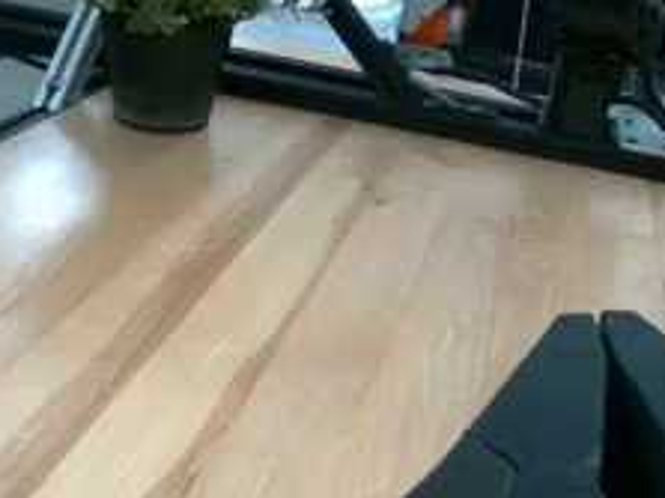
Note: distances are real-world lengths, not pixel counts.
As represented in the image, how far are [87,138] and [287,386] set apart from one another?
305 mm

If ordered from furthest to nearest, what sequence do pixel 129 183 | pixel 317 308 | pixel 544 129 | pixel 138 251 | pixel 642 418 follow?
pixel 544 129, pixel 129 183, pixel 138 251, pixel 317 308, pixel 642 418

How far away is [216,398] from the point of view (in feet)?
1.346

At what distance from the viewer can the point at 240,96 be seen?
0.786m

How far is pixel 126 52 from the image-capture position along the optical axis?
0.658m

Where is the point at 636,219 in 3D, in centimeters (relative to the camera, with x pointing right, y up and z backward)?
(20.9, 2.0, -64.2)

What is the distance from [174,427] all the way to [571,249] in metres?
0.294

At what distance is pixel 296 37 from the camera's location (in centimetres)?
87.7

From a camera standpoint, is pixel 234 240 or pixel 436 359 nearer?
pixel 436 359

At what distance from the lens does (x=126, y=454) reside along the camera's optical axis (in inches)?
14.69

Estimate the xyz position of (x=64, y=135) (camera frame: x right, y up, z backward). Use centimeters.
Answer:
(-17.0, 7.5, -66.2)

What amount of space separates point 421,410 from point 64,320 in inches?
6.44

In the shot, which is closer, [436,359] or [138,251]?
[436,359]

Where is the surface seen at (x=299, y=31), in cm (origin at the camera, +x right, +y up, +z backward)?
(-2.7, 19.7, -87.7)

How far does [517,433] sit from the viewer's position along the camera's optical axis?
0.244 feet

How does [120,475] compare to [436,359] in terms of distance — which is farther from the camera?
[436,359]

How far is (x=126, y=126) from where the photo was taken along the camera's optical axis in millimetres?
690

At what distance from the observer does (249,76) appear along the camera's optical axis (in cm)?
77.7

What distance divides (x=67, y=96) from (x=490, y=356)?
1.300ft

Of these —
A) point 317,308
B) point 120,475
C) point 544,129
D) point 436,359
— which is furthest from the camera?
point 544,129

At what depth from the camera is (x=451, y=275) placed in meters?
0.535

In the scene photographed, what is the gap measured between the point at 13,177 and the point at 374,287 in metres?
0.224

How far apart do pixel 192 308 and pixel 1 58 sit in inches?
17.60
